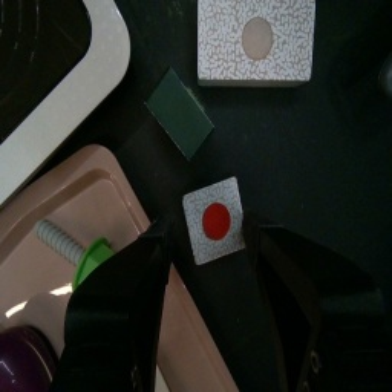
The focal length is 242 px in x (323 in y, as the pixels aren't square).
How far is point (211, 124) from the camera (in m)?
0.129
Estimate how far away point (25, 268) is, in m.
0.171
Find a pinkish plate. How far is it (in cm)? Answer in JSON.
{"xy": [107, 215], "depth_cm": 16.8}
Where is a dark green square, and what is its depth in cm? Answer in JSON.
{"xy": [181, 112], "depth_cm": 12.7}
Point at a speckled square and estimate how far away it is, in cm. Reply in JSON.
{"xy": [257, 31], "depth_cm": 13.8}
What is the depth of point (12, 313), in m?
0.174
